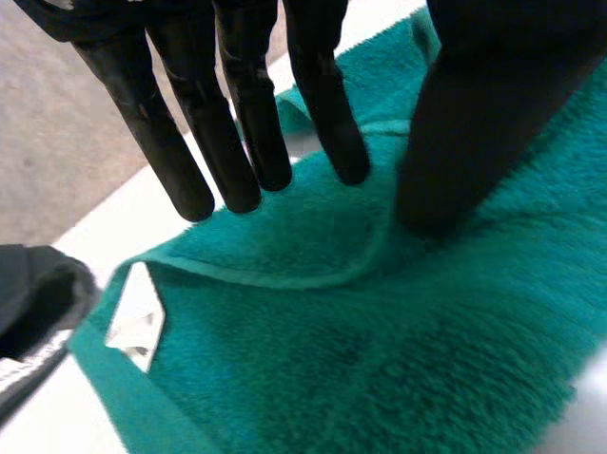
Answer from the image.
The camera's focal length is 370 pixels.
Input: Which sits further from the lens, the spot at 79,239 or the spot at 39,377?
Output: The spot at 79,239
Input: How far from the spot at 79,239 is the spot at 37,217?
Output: 0.123 m
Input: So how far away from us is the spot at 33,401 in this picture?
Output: 0.199 m
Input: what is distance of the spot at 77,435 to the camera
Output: 0.159 m
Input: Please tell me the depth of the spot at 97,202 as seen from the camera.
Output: 0.561 m
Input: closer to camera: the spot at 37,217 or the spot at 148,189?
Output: The spot at 148,189
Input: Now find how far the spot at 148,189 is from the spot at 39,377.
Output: 0.265 m
